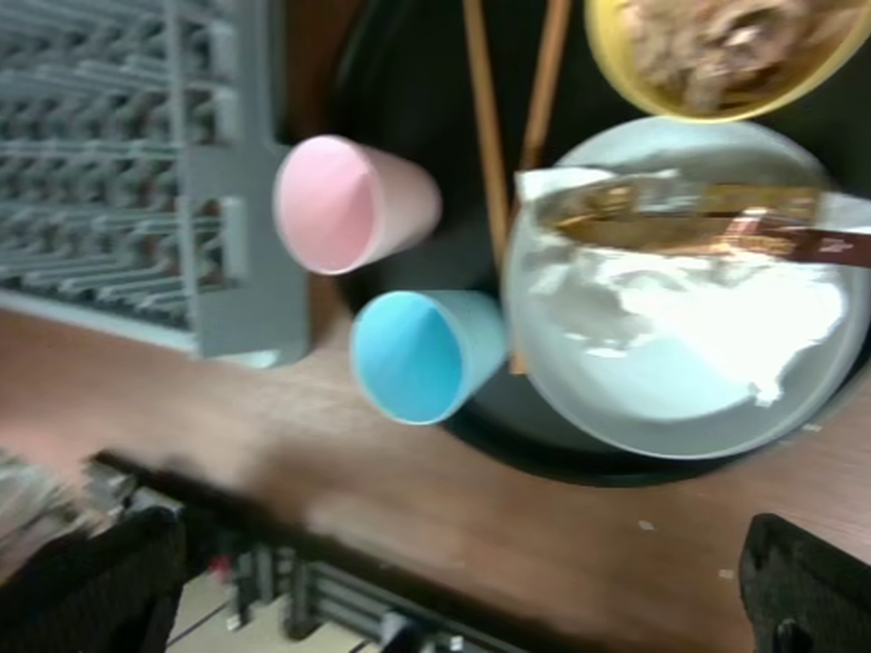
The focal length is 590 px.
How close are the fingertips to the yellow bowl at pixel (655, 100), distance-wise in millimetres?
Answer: 254
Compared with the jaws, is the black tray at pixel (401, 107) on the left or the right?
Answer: left
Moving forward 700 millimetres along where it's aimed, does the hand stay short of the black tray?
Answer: No
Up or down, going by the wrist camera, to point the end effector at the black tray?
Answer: up
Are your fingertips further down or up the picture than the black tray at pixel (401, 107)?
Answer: Down
